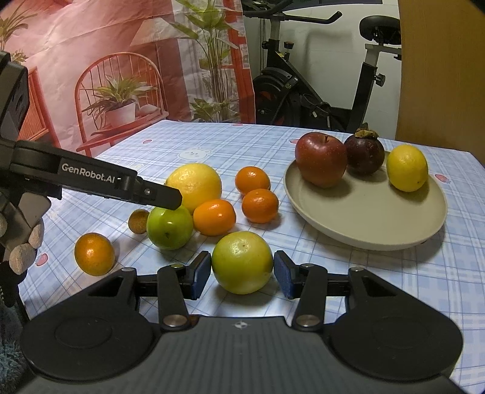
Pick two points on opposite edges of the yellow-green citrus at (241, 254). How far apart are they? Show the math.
Real size: about 4.2 cm
Edge pixels: (238, 231), (246, 294)
Apparent size = sqrt((246 - 238)^2 + (294 - 231)^2) = 64 px
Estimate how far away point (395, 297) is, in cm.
5.7
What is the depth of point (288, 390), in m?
0.033
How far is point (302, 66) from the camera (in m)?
1.237
